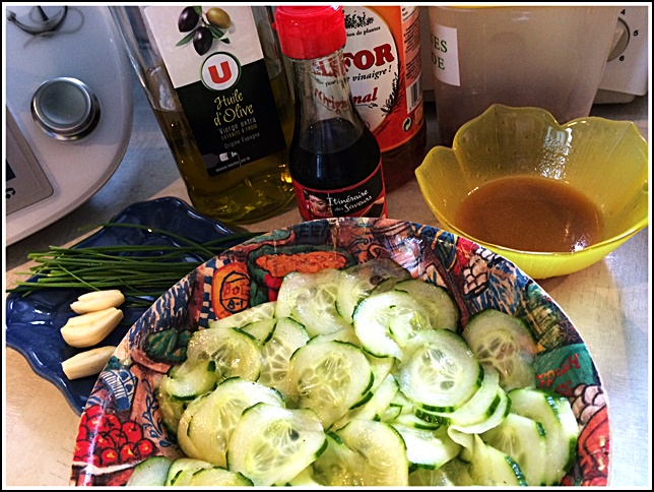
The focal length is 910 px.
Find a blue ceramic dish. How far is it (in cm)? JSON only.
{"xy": [55, 303], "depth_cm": 54.8}
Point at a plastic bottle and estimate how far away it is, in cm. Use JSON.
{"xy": [218, 103], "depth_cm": 53.2}
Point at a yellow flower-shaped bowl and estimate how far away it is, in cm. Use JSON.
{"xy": [547, 158], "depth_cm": 56.7}
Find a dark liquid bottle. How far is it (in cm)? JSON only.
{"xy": [328, 122], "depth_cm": 50.7}
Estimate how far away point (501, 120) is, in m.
0.566
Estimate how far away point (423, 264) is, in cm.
48.3
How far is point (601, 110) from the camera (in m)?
0.616
